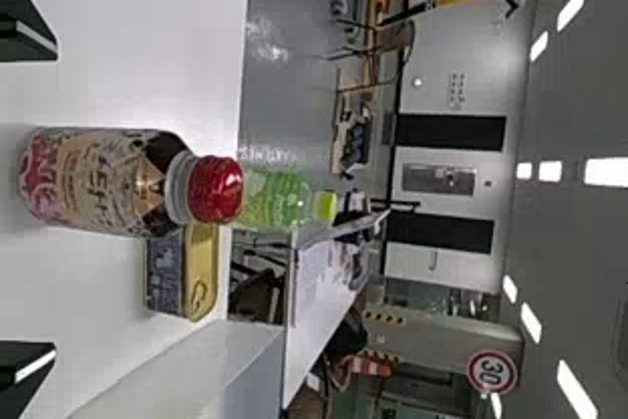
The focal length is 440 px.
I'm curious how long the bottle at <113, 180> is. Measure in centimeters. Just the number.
13.0
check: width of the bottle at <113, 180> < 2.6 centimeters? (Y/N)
N
